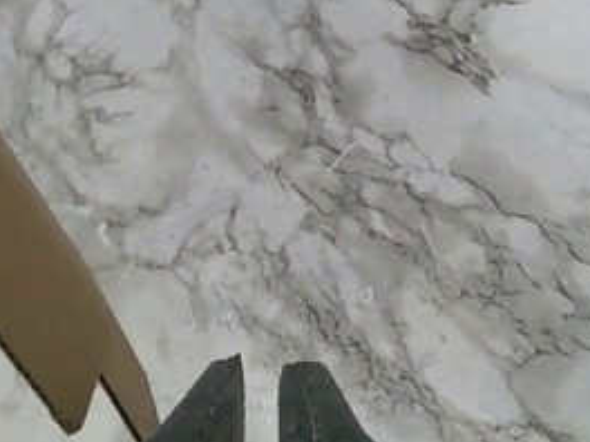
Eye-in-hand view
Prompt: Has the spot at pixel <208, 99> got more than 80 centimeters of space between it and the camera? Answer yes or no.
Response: No

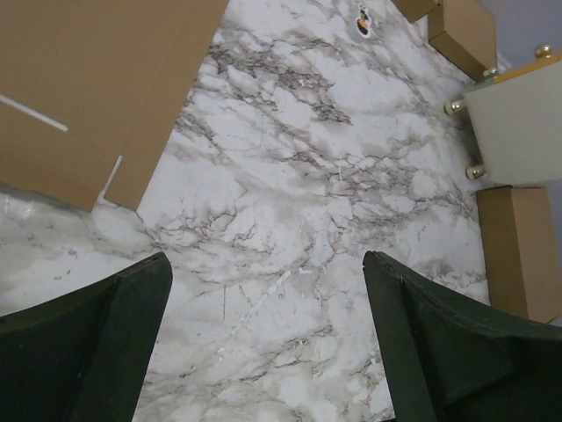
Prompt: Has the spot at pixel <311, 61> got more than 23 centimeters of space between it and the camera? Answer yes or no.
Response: Yes

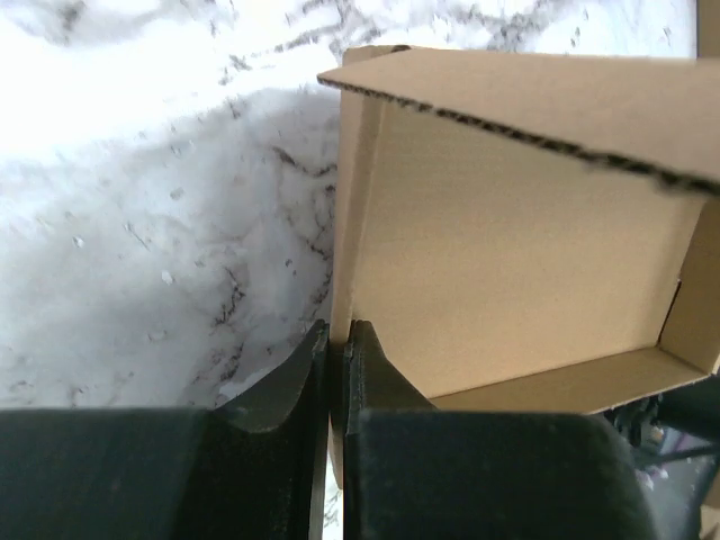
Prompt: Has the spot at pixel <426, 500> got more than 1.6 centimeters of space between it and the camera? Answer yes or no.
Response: Yes

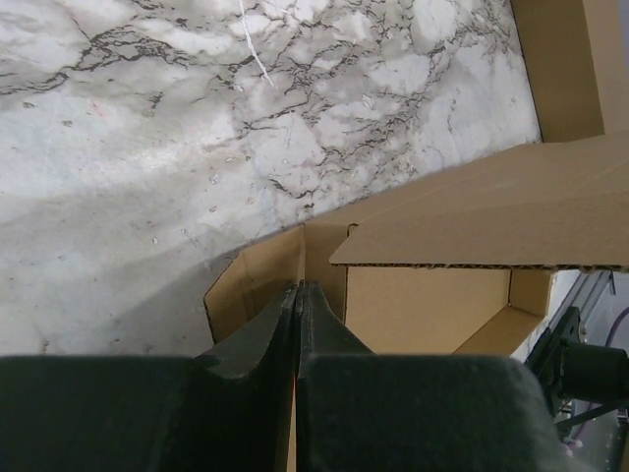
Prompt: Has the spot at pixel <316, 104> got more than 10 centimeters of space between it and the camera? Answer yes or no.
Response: Yes

